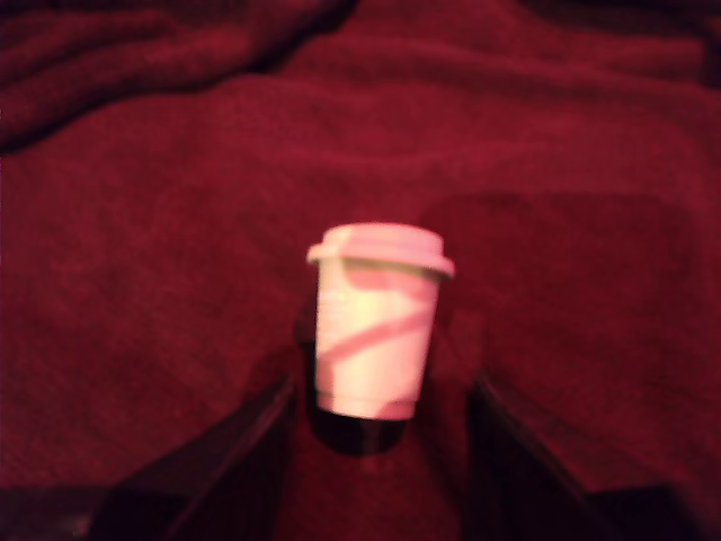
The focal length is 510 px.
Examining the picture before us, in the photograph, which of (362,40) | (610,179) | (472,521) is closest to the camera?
(472,521)

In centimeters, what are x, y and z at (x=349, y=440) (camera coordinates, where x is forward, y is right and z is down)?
(12.6, -0.3, 4.1)

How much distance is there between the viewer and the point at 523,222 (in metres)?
0.164

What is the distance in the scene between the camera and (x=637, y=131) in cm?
18.5

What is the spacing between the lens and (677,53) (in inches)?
7.90

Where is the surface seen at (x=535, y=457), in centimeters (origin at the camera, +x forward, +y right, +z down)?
(8.9, 3.0, 3.2)

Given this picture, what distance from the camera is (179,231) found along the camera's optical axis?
0.527ft

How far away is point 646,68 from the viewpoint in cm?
20.0

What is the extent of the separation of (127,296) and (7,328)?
3.2 centimetres

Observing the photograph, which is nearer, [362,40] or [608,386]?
[608,386]

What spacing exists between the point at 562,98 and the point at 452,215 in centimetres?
7.2

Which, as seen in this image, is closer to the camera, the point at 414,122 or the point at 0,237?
the point at 0,237

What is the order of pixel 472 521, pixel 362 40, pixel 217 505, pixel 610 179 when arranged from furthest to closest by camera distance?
pixel 362 40 > pixel 610 179 > pixel 472 521 > pixel 217 505

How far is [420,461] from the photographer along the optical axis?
0.122 meters

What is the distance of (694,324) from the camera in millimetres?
143

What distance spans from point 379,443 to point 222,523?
0.050 m

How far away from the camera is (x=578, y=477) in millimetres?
77

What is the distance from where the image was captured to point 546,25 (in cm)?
21.8

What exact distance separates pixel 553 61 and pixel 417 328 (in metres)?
0.145

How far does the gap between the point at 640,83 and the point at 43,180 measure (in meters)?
0.218

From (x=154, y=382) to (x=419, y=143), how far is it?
0.384ft

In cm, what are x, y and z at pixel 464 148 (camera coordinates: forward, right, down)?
(18.2, 3.6, -4.5)

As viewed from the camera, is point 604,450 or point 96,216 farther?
point 96,216
